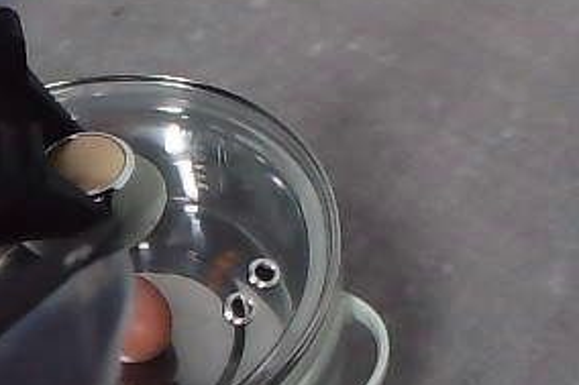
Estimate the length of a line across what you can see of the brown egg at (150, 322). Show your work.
True span ~ 3.8 cm
Opposite edges: (142, 361), (157, 289)
Apparent span = sqrt((157 - 142)**2 + (361 - 289)**2) = 74 px
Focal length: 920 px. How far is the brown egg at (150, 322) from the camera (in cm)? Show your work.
Distance from the camera = focal length * true span / apparent span = 920 * 3.8 / 74 = 47.2 cm
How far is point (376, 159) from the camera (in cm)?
70.3
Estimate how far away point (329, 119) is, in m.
0.729
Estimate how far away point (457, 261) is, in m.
0.640
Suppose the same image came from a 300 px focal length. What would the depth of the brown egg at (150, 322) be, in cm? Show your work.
Distance from the camera = focal length * true span / apparent span = 300 * 3.8 / 74 = 15.4 cm
